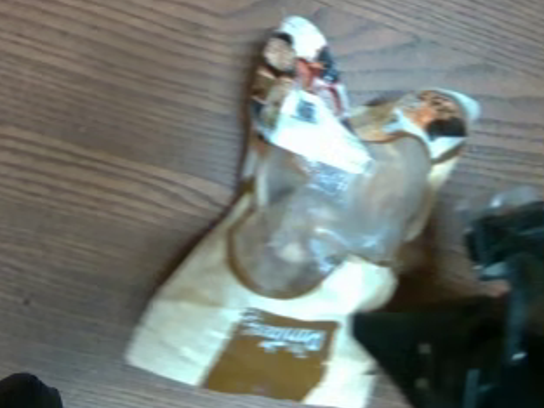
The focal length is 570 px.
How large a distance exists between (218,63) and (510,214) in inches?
7.46

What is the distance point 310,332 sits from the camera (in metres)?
0.326

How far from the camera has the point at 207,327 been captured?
0.313 metres

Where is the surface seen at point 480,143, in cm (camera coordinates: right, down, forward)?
(13.7, -4.0, 35.9)

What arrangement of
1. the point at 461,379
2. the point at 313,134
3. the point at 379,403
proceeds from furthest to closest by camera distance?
the point at 379,403
the point at 313,134
the point at 461,379

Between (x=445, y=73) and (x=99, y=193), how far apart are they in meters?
0.226

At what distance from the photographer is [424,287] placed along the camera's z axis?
0.362m

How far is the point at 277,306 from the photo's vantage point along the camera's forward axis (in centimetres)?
31.8

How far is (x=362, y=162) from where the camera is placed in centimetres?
31.8

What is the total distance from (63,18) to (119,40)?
3.3 cm

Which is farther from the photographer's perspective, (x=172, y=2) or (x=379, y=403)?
(x=379, y=403)

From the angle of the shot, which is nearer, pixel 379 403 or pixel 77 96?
pixel 77 96

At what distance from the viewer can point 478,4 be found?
1.158 ft

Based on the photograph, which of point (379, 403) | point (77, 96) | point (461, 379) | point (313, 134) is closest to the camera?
point (461, 379)

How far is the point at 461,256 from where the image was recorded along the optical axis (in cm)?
36.3

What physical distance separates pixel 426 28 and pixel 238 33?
11.8cm

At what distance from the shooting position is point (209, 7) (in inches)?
13.38

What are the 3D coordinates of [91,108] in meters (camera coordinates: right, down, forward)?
(-0.104, -0.055, 0.338)

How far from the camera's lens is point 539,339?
10.30 inches

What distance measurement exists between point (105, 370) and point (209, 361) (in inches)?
2.90

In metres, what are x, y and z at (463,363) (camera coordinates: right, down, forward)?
(0.089, 0.074, 0.254)

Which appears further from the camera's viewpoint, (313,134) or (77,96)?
(77,96)

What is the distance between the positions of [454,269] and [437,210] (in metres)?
0.041
